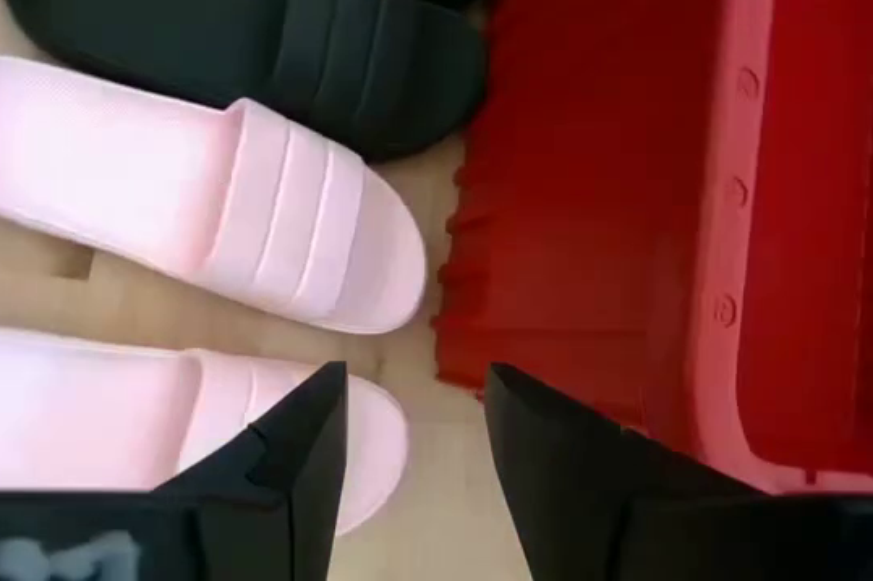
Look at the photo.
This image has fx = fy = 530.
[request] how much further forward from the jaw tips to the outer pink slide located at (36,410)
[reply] 12.6 cm
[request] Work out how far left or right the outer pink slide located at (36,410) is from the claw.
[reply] left by 17.4 cm
